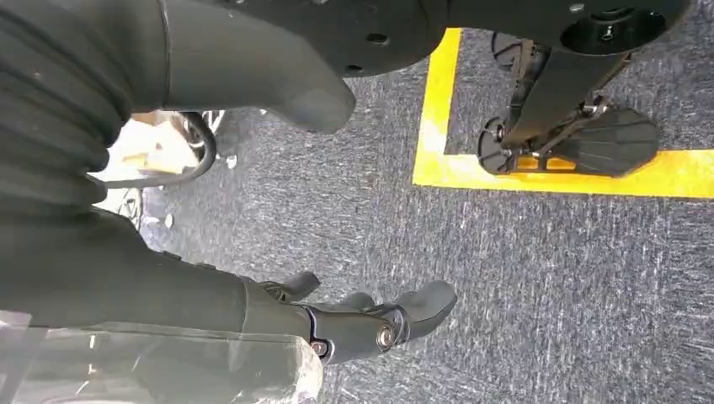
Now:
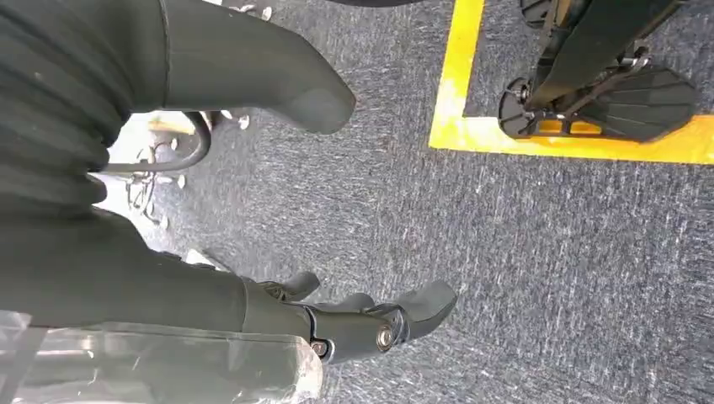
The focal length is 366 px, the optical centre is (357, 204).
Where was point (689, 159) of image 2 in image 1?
[658, 192]
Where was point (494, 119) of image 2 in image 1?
[474, 156]
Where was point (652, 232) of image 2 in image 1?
[631, 263]
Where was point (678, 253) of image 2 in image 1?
[657, 284]
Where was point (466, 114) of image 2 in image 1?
[447, 151]
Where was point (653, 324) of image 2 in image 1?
[640, 356]
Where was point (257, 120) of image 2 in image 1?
[244, 159]
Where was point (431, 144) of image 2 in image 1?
[415, 181]
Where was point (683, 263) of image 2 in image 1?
[662, 293]
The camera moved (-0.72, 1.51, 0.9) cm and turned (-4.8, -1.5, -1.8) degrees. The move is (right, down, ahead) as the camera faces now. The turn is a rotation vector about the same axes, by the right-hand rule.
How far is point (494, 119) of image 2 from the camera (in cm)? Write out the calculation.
Match in image 1: (474, 156)
Lens distortion: small
With the camera's turn undone = (474, 156) rotated by (4.8, 1.5, 1.8) degrees = (488, 128)
Parallax in y = 128 - 119 = 9 px, too small to triangulate
Estimated depth ≈ 65.7 cm
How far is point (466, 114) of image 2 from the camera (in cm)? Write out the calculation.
Match in image 1: (447, 151)
Lens distortion: small
With the camera's turn undone = (447, 151) rotated by (4.8, 1.5, 1.8) degrees = (461, 122)
Parallax in y = 122 - 114 = 8 px, too small to triangulate
Estimated depth ≈ 69.3 cm
